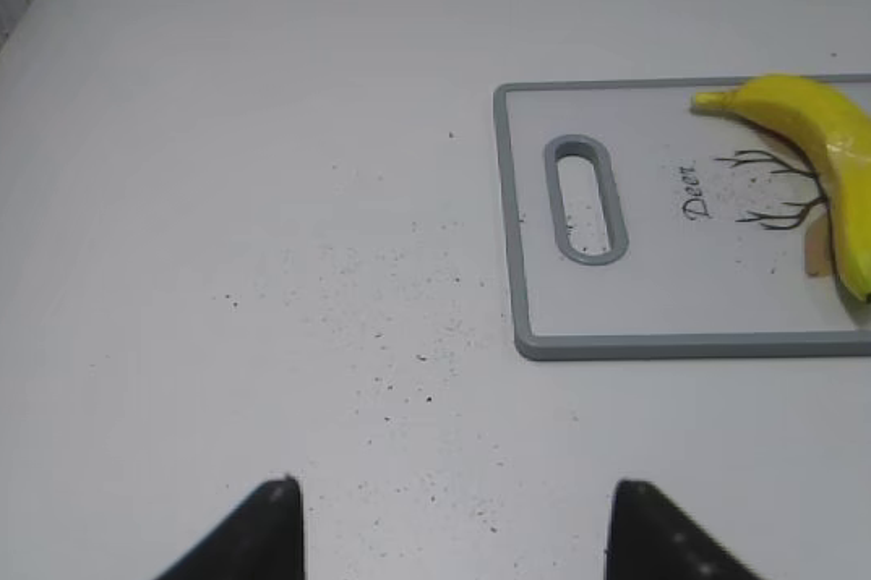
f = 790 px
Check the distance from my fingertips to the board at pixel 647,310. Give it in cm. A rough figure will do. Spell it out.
Thirty-two centimetres.
